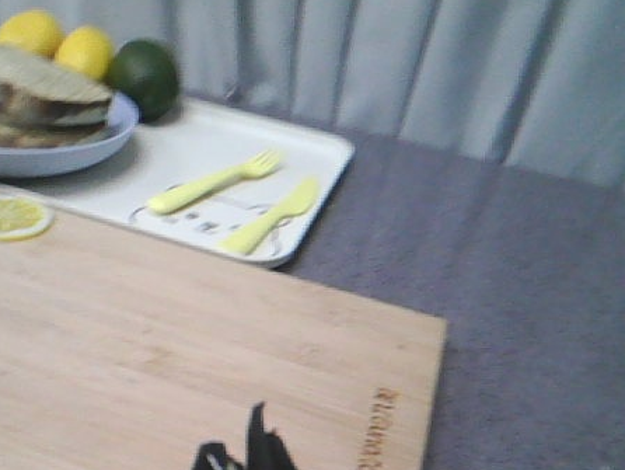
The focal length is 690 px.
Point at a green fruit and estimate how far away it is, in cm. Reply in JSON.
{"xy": [142, 70], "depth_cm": 64.6}
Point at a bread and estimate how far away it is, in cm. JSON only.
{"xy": [7, 80], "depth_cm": 52.1}
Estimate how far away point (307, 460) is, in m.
0.311
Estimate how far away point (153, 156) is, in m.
0.615
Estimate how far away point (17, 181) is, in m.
0.538
